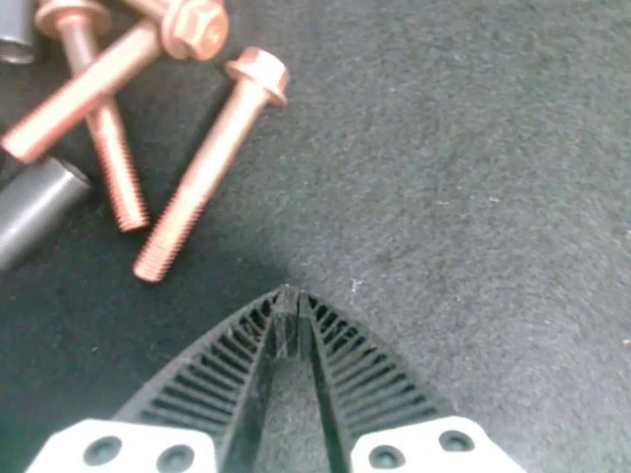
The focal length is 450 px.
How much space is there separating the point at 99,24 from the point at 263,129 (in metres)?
0.060

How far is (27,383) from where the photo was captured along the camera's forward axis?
0.136m

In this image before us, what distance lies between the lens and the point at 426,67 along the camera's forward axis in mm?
145

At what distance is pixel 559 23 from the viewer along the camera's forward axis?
14.5 centimetres

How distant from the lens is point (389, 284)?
0.463 ft

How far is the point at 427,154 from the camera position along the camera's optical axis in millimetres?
144

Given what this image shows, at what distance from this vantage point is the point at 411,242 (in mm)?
142

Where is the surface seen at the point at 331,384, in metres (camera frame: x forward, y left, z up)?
(0.092, -0.004, -0.032)

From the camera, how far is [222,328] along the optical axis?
11.0 centimetres

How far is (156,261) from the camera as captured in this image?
5.43 inches

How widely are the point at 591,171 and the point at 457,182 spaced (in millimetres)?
42

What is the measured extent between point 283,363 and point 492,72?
0.113 meters

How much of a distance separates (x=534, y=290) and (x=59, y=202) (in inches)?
5.89

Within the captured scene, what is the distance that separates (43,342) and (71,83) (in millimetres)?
79

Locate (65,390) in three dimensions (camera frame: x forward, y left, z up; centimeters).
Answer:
(13.6, 7.4, -4.9)

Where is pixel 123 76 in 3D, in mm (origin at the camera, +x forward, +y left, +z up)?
(135, 56, 46)

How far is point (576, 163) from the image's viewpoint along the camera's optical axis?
0.143 meters
